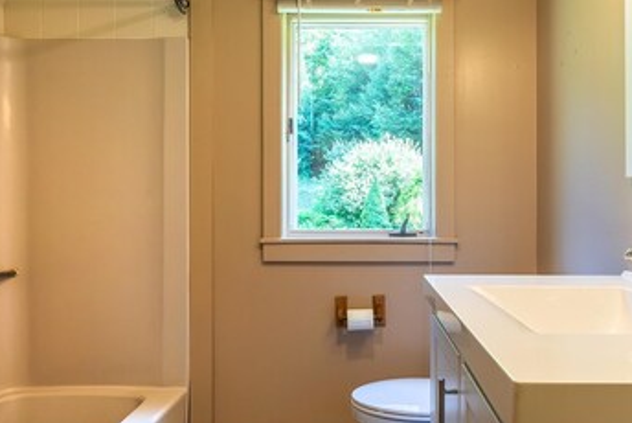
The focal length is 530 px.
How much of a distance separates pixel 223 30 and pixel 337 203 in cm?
83

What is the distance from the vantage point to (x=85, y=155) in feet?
7.26

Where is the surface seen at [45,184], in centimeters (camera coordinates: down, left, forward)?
(-11, 111, 222)

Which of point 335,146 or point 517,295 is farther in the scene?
point 335,146

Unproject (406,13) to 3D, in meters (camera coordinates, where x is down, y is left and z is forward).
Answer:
(-0.80, -0.37, 2.13)

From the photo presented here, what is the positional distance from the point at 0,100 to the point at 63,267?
71 cm

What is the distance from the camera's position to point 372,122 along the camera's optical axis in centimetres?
217

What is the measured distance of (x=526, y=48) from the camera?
2.09m

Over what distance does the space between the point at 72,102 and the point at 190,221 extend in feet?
2.28

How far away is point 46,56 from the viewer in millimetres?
2208

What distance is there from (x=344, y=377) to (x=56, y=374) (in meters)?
1.18

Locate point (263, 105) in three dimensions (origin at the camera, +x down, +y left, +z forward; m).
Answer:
(-0.42, 0.21, 2.13)

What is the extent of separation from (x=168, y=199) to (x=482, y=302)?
60.0 inches

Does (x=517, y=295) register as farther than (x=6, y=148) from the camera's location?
No

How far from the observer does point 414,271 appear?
2.10 metres

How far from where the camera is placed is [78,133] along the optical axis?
87.2 inches

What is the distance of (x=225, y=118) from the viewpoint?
214 centimetres

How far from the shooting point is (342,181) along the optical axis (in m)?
2.17

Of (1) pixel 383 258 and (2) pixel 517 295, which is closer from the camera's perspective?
(2) pixel 517 295

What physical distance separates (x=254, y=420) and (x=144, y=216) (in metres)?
0.94

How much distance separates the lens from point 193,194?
2141 millimetres
